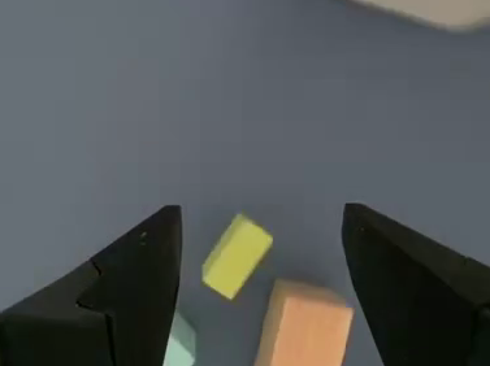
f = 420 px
gripper lateral delta to the pale teal block @ (178, 360) = left by 0.03 metres
Image vertical correction to aim the jaws at the pale teal block @ (178, 360) = down
end effector to the pale teal block @ (178, 360) axial = 0.03 metres
